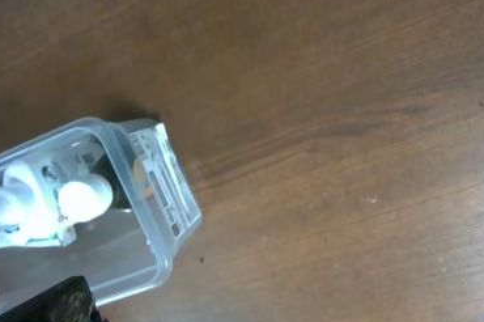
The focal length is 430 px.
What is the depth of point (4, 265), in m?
0.458
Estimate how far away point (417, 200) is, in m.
0.367
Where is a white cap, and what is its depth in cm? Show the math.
Position in the image: (85, 195)
Endpoints: (61, 210), (110, 185)
Span in the image = √((110 − 61)² + (210 − 185)²) = 55 px
Real span ≈ 3.6 cm
Distance = focal length × real span ÷ span in the image = 430 × 3.6 ÷ 55 = 28.1 cm
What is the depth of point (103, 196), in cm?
29.4
